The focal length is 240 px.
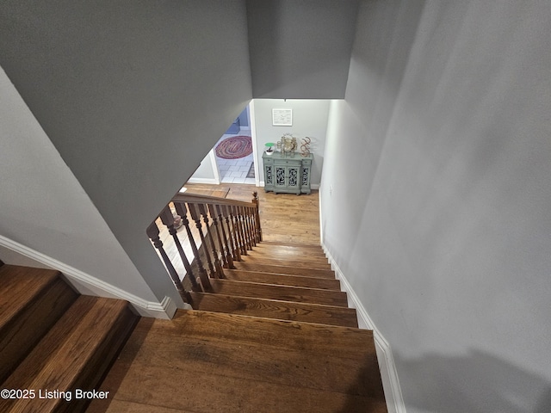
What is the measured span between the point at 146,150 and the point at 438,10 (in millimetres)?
1175

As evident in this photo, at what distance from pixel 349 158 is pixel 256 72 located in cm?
131

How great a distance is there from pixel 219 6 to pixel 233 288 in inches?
82.5

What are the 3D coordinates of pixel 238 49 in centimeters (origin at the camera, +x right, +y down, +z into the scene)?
(-32, -133, 201)

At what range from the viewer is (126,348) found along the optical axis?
49.2 inches

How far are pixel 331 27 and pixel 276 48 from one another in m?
0.52

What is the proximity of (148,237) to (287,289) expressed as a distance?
4.31 feet

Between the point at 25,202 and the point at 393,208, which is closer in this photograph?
the point at 25,202

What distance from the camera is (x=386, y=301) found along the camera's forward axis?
119cm

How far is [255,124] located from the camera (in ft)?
14.8

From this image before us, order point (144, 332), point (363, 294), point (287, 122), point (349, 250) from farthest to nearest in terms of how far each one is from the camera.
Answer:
1. point (287, 122)
2. point (349, 250)
3. point (363, 294)
4. point (144, 332)

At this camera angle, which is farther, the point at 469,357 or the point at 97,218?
the point at 97,218

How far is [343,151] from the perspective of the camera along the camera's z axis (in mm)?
2447

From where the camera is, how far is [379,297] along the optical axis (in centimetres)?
130

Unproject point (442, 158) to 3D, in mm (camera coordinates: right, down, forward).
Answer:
(518, -149, 738)

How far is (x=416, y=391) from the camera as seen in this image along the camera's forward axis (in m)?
0.90

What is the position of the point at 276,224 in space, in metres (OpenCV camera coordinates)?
(0.02, 0.33, 4.28)

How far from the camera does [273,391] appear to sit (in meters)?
1.13

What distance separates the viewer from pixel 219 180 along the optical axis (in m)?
5.36

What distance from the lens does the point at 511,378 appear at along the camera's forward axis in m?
0.50

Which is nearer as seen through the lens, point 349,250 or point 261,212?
point 349,250

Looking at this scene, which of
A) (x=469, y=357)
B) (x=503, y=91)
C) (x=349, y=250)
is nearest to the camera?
(x=503, y=91)

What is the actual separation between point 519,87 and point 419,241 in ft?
1.75
